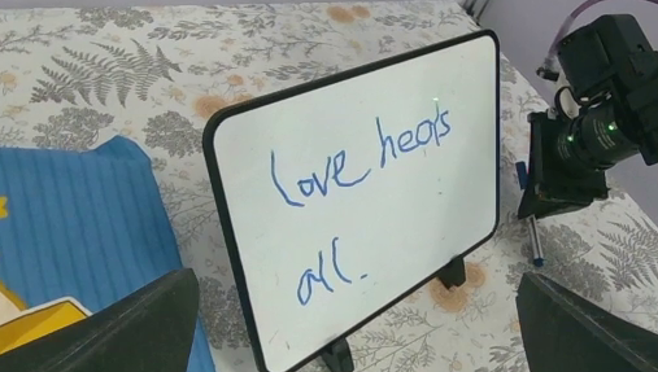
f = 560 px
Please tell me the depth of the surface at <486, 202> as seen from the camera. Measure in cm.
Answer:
54 cm.
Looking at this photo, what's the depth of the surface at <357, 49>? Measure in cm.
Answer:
It's roughly 77 cm from the lens.
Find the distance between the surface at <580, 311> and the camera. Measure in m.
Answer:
Maybe 0.11 m.
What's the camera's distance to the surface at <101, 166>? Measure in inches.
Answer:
Close to 19 in.
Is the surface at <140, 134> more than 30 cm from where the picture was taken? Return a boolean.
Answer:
true
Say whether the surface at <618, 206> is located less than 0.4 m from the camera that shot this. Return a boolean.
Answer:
false
